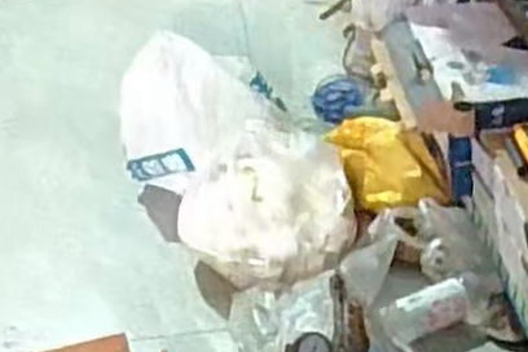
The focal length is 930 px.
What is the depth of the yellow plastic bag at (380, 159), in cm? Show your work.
Endpoints: (367, 116), (409, 207)
Real span ≈ 16.4 cm
Span in the image = √((409 - 367)² + (207 - 116)²) = 100 px
Distance from the camera = focal length · real span / span in the image = 930 · 16.4 / 100 = 152.5 cm
